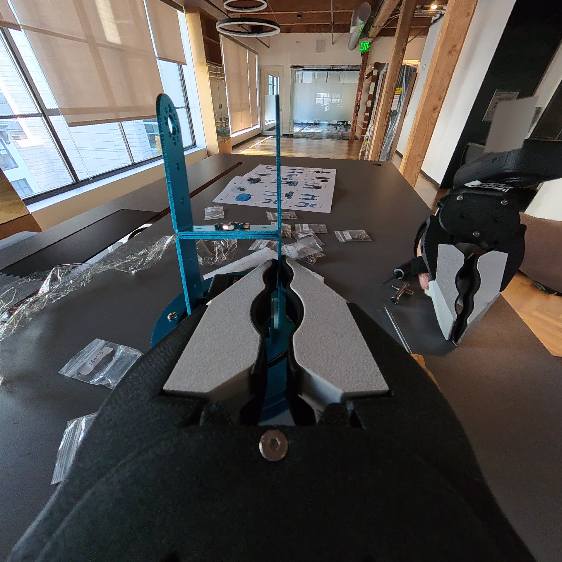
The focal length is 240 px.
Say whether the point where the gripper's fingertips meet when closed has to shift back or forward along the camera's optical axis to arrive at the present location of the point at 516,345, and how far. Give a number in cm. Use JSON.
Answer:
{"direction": "forward", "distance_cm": 9.5}

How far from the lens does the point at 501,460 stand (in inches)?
6.61

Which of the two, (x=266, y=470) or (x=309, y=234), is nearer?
(x=266, y=470)

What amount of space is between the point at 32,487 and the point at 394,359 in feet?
0.782

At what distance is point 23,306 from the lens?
0.269 meters

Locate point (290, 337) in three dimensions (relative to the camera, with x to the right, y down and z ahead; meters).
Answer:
(0.003, 0.020, 0.082)

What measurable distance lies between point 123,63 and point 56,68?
47.60 inches

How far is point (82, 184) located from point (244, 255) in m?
4.383

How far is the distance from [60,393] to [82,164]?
15.022ft

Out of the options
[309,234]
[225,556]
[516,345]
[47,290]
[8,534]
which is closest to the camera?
[225,556]

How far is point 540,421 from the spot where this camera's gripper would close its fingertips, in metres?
0.247

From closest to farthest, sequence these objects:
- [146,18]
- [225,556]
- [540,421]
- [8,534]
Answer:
1. [225,556]
2. [8,534]
3. [540,421]
4. [146,18]

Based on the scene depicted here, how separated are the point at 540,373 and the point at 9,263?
67.7cm

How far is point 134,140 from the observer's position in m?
4.252

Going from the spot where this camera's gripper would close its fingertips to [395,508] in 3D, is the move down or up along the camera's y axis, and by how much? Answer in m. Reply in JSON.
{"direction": "down", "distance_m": 0.055}

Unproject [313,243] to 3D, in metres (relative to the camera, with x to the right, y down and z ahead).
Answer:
(0.055, -0.063, 0.396)

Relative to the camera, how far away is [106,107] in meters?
3.497

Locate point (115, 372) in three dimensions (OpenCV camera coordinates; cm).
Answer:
(-15.2, 8.3, 21.6)

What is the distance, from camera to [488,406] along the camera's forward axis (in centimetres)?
19.9

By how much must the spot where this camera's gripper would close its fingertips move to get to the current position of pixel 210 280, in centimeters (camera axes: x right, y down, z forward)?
(-5.8, 1.4, 4.5)

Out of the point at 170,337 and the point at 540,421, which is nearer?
the point at 170,337

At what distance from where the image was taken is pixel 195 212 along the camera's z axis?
1.711 ft

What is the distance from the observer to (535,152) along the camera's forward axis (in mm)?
169

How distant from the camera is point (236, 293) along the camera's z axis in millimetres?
102

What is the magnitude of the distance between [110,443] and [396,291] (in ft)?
1.071

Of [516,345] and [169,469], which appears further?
[516,345]

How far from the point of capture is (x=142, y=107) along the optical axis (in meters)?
4.105
